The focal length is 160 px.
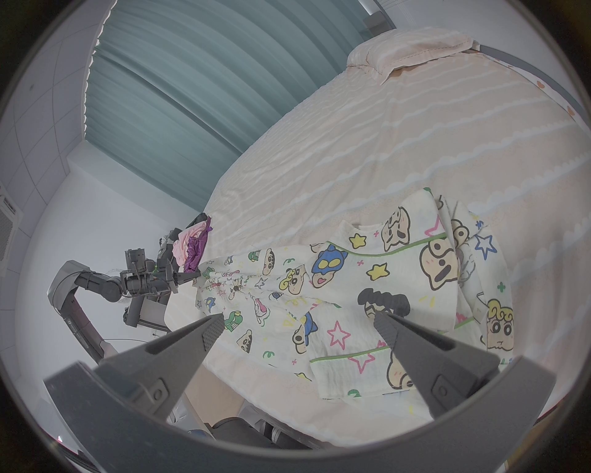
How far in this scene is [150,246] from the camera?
201.2cm

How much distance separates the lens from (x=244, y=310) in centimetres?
27.5

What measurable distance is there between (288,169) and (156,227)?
2.781m

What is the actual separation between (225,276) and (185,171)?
7.098 feet

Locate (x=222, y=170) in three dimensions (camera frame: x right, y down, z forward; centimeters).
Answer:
(-91.6, -82.9, 179.4)

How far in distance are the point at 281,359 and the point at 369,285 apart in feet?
0.477

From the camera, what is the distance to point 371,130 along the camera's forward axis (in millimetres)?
276

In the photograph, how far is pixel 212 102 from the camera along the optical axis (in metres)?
1.104

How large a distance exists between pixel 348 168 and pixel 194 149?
6.592ft

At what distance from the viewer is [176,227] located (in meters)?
2.286

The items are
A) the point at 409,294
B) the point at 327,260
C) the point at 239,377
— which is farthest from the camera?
the point at 239,377

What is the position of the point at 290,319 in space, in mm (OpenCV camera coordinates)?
(-7, 109, 197)

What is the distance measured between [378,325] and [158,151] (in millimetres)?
2551

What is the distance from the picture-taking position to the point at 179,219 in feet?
7.648

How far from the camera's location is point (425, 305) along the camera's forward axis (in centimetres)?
9.8

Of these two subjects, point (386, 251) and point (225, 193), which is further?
point (225, 193)

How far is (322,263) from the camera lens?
7.57 inches

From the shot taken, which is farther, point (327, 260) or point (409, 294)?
point (327, 260)

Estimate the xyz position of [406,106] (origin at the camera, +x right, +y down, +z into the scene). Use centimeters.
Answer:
(23.2, -27.3, 23.1)

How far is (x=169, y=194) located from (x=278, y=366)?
9.991 feet

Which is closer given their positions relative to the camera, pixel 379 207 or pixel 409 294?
pixel 409 294

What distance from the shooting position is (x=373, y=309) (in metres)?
0.122

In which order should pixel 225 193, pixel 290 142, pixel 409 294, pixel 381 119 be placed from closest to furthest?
pixel 409 294 < pixel 381 119 < pixel 290 142 < pixel 225 193
